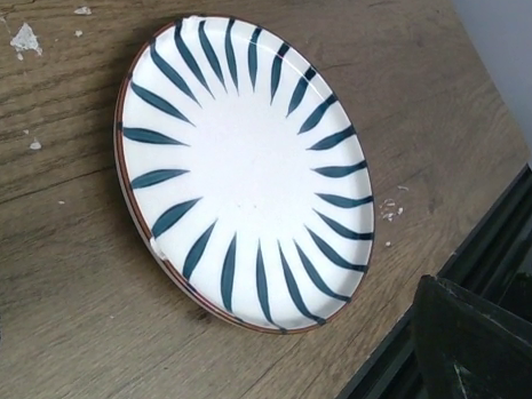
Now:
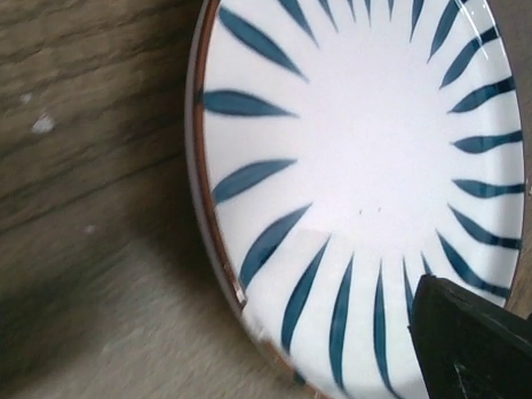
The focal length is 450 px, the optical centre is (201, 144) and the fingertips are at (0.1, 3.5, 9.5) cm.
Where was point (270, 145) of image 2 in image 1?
[170, 160]
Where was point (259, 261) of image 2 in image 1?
[165, 226]
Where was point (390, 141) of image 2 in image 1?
[261, 165]
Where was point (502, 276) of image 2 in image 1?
[361, 258]
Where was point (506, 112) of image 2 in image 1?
[353, 150]
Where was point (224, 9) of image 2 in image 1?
[135, 85]
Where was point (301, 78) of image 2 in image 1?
[190, 124]
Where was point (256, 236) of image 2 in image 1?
[163, 211]
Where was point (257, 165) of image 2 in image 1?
[161, 171]
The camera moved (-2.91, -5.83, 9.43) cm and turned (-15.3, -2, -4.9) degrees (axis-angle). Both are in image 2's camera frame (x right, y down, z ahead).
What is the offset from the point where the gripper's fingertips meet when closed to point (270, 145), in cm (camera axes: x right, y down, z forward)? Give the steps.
Same point in image 1: (170, 160)
Lens distortion: small
Without the rotation = (170, 160) rotated by (15.3, 2, 4.9) degrees = (189, 36)
Parallax in y = 36 - 145 = -109 px
Pixels from centre = 36 - 144 = -108 px
Depth = (focal length * move down - pixels from centre * move ahead) / parallax = (450 * (-5.83) - (-108) * 9.43) / (-109) = (-2623.5 - (-1018.44)) / (-109) = -1605.06 / (-109) = 14.7 cm
Right of the camera = (x - centre x) * depth / focal length = (270 - 201) * 14.7 / 450 = 2.3 cm
Down from the camera = (y - centre y) * depth / focal length = (145 - 144) * 14.7 / 450 = 0.0 cm
From the fingertips = (right, down, depth) - fingertips = (2.3, 0.0, 14.7) - (0.1, 3.5, 9.5) = (2.2, -3.5, 5.2) cm
Between the fingers? no
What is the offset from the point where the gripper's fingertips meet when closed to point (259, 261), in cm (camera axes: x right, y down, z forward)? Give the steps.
Same point in image 1: (165, 226)
Lens distortion: small
Without the rotation = (165, 226) rotated by (15.3, 2, 4.9) degrees = (180, 102)
Parallax in y = 102 - 261 = -159 px
Pixels from centre = 102 - 144 = -42 px
Depth = (focal length * move down - pixels from centre * move ahead) / parallax = (450 * (-5.83) - (-42) * 9.43) / (-159) = (-2623.5 - (-396.06)) / (-159) = -2227.44 / (-159) = 14.0 cm
Right of the camera = (x - centre x) * depth / focal length = (259 - 201) * 14.0 / 450 = 1.8 cm
Down from the camera = (y - centre y) * depth / focal length = (261 - 144) * 14.0 / 450 = 3.6 cm
From the fingertips = (right, down, depth) - fingertips = (1.8, 3.6, 14.0) - (0.1, 3.5, 9.5) = (1.7, 0.1, 4.5) cm
Between the fingers? no
